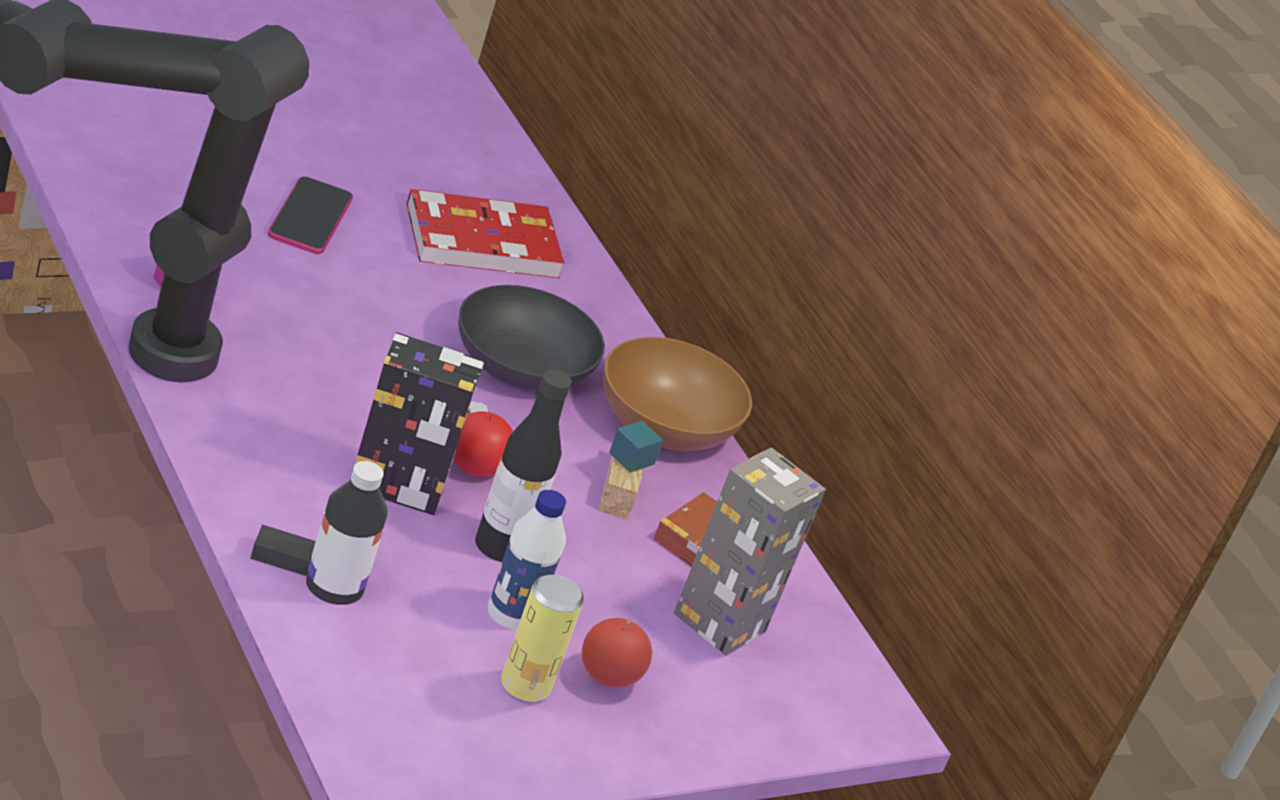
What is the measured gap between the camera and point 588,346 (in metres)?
3.26

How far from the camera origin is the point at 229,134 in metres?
2.86

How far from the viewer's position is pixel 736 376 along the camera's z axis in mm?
3247

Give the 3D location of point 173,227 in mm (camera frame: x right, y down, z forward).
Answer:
(-498, -184, 2931)

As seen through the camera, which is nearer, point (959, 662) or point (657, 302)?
point (959, 662)

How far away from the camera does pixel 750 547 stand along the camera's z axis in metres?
2.86

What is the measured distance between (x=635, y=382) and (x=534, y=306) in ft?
0.52

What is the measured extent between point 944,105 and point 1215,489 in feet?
2.03

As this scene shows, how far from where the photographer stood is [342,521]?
108.62 inches

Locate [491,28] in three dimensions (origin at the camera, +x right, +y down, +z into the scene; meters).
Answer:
(-0.227, -0.568, 4.199)

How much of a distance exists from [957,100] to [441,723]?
3.245 feet

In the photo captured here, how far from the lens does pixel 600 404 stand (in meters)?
3.23

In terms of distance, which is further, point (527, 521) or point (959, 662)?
point (959, 662)

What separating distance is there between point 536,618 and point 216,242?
0.56m

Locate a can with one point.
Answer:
(542,638)

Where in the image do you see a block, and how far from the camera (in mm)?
[636,446], 3050 mm

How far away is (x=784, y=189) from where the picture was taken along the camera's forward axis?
351.4 cm

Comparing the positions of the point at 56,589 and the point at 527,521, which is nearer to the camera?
the point at 527,521

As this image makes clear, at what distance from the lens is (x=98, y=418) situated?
157.98 inches
